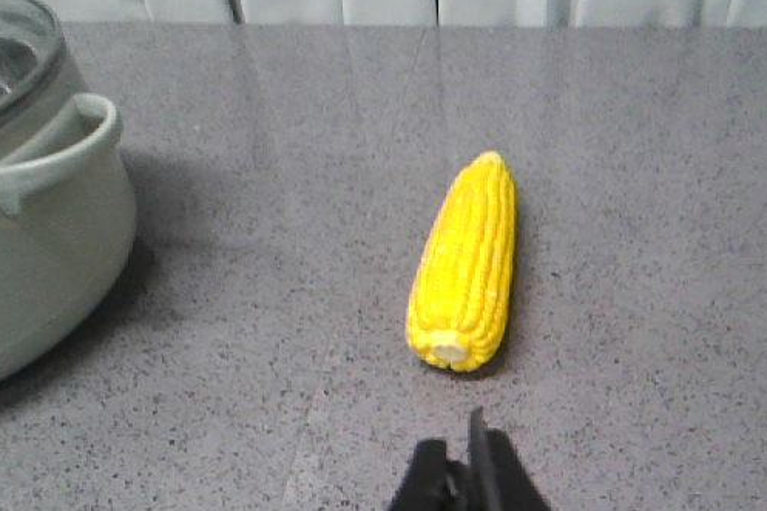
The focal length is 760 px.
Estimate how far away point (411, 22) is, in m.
0.731
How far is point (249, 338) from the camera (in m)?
0.421
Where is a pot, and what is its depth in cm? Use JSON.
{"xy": [48, 204], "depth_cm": 36.4}
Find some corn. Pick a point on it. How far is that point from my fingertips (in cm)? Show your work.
Where the fingertips would meet: at (469, 494), depth ≈ 11.7 cm
Corn: at (460, 292), depth ≈ 37.8 cm
Ahead = object depth − fingertip depth = 37.8 − 11.7 = 26.1 cm
Right of the fingertips ≈ 0.2 cm
Down from the fingertips ≈ -2.9 cm
Straight-line distance = √(ahead² + right² + down²) = √(26.1² + 0.2² + (-2.9)²) = 26.3 cm
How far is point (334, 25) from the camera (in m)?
0.737
